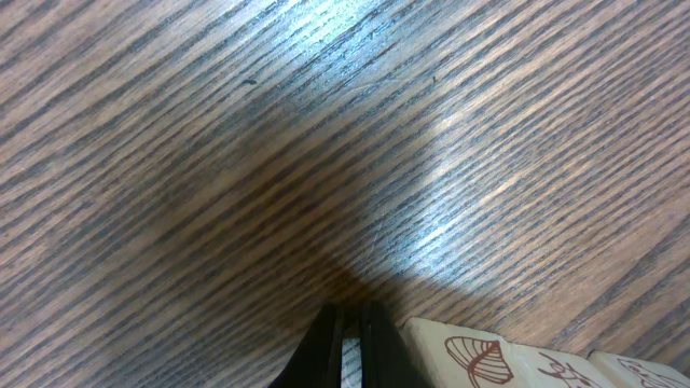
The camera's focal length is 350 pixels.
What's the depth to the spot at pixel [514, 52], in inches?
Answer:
3.4 in.
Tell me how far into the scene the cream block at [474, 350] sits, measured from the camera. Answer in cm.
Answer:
9.0 cm.
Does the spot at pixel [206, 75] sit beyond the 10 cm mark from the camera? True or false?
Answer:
False.
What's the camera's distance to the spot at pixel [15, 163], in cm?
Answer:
8.2 cm.
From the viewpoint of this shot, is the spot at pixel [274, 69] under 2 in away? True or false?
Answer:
False.
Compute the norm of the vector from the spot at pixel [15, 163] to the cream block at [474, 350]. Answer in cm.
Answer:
12.1 cm.
